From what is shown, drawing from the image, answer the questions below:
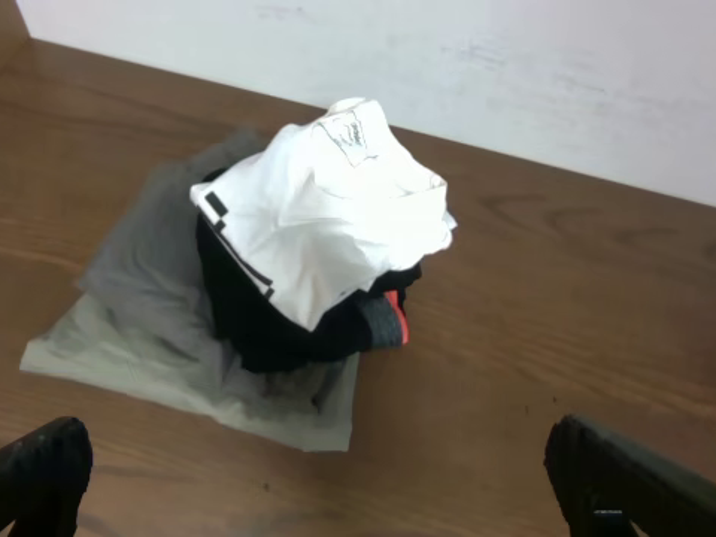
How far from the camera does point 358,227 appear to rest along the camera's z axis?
0.422 m

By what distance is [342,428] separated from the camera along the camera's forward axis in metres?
0.479

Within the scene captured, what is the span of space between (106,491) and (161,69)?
22.80 inches

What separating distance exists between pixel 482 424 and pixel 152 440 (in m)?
0.345

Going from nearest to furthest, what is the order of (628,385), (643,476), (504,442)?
(643,476) < (504,442) < (628,385)

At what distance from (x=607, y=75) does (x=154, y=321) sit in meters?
0.605

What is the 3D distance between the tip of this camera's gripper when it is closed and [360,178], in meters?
0.364

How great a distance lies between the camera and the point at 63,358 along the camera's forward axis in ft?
1.437

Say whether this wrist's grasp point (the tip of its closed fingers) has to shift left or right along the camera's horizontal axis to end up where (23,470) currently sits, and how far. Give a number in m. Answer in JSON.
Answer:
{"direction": "left", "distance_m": 0.043}

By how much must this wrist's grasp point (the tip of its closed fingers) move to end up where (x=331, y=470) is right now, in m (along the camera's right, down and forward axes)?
(-0.019, 0.169, 0.389)

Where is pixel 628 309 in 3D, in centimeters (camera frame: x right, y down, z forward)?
(35.0, 5.3, 65.3)

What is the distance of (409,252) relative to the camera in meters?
0.433

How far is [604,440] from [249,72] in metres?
0.709

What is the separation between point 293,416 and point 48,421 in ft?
0.786

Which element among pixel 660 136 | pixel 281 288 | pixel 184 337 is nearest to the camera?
pixel 281 288

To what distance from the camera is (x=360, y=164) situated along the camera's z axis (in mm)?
449

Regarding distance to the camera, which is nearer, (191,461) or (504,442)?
(191,461)

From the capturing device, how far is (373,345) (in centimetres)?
49.6

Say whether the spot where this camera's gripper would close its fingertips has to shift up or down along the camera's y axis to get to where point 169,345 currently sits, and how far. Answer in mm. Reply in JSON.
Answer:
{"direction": "down", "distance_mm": 41}

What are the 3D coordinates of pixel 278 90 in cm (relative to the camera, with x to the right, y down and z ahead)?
(-11.9, -26.4, 71.0)

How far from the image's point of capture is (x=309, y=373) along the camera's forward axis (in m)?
0.463

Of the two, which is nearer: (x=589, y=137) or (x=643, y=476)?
(x=643, y=476)

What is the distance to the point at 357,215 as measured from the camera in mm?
424

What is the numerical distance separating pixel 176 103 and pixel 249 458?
1.634 ft

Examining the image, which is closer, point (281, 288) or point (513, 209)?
point (281, 288)

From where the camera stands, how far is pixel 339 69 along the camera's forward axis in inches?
26.21

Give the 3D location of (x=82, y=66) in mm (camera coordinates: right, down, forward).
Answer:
(-406, -299, 681)
